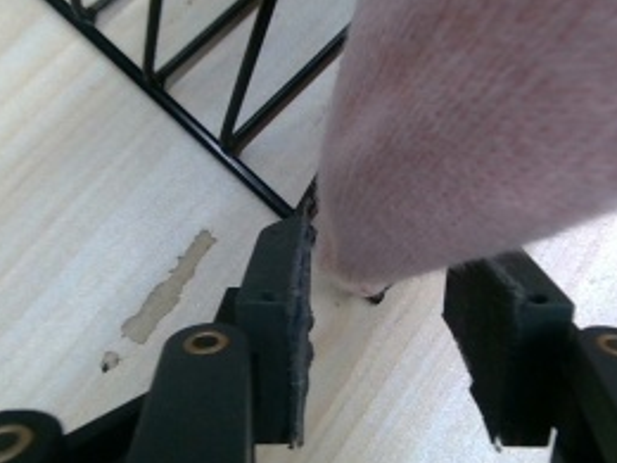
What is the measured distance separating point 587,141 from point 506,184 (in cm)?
1.1

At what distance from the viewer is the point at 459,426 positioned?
0.151m

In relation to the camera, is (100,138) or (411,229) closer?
(411,229)

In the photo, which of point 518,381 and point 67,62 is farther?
point 67,62

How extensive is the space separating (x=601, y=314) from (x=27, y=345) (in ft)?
0.573

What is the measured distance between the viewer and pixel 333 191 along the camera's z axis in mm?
90

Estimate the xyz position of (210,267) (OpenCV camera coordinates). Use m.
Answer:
(-0.030, 0.011, 0.159)

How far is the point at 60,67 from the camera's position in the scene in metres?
0.170

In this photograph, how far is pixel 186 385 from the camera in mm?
63

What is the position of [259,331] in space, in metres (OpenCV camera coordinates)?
(-0.007, 0.015, 0.076)

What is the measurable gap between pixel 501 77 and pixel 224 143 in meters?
0.116

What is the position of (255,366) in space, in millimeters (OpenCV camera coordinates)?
(-8, 20, 77)

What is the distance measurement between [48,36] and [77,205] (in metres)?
0.059

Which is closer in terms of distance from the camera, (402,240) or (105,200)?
(402,240)

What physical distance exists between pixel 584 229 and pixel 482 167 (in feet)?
0.405

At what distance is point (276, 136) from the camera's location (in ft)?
0.545

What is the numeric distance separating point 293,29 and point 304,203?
60 millimetres

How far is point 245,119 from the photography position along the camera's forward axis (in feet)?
0.546

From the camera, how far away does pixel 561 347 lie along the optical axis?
2.85 inches

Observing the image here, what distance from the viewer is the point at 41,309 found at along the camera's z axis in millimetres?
156

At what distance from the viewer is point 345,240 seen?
0.084 metres
